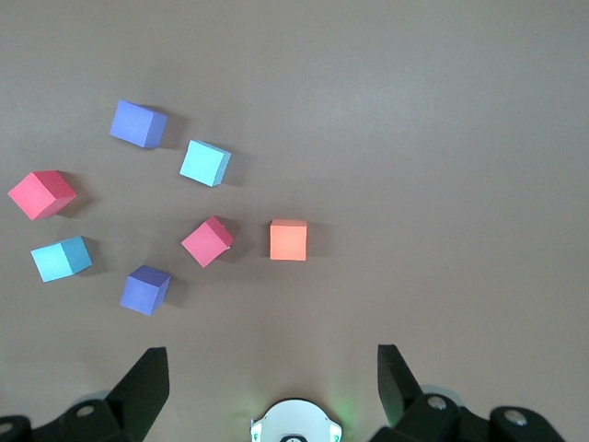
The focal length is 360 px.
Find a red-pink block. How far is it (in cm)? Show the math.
Position in the image: (43, 192)
Endpoints: (23, 209), (62, 177)
Size in the image = sqrt((62 - 23)^2 + (209 - 177)^2) = 50 px
Real size ≈ 8.4 cm
Depth = focal length * real size / size in the image = 360 * 8.4 / 50 = 60.5 cm
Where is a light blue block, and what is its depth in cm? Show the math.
Position in the image: (205, 163)
Endpoints: (186, 155), (224, 171)
Size in the image = sqrt((224 - 186)^2 + (171 - 155)^2) = 41 px
Real size ≈ 6.8 cm
Depth = focal length * real size / size in the image = 360 * 6.8 / 41 = 59.7 cm
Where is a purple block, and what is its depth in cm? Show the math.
Position in the image: (145, 287)
Endpoints: (137, 310), (152, 268)
Size in the image = sqrt((152 - 137)^2 + (310 - 268)^2) = 45 px
Real size ≈ 8.1 cm
Depth = focal length * real size / size in the image = 360 * 8.1 / 45 = 64.8 cm
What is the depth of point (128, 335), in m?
0.719
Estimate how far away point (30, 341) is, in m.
0.730
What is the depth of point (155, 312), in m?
0.707
